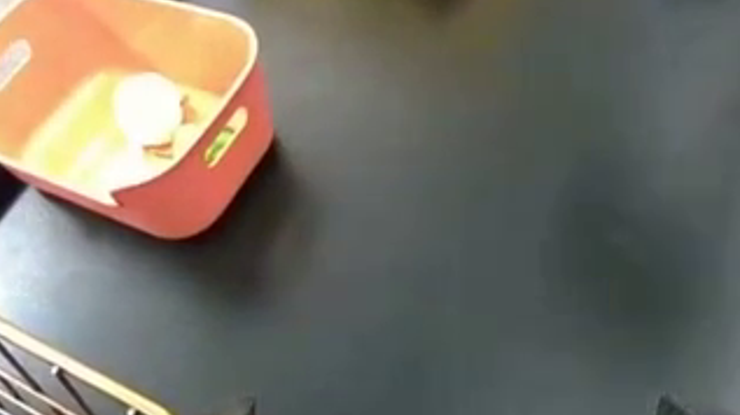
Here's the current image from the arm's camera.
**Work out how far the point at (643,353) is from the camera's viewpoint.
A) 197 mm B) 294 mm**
B

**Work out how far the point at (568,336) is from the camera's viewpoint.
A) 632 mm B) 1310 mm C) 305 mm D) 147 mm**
C

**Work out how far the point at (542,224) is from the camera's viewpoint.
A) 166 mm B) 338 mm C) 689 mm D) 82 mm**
B

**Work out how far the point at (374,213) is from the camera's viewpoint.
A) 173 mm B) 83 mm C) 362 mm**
C

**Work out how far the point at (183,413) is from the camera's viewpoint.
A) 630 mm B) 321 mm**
B

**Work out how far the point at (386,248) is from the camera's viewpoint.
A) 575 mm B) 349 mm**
B

